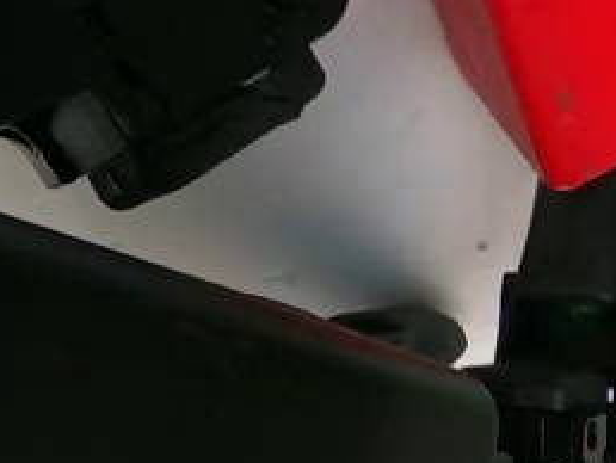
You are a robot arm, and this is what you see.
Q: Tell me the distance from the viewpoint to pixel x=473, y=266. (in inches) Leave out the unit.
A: 9.4
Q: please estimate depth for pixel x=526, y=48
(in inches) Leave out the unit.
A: 5.4
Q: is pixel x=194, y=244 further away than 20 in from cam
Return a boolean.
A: false
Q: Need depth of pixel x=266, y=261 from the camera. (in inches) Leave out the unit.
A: 8.6
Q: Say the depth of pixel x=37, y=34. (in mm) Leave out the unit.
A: 81
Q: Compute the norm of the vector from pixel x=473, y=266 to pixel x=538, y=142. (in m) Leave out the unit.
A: 0.090
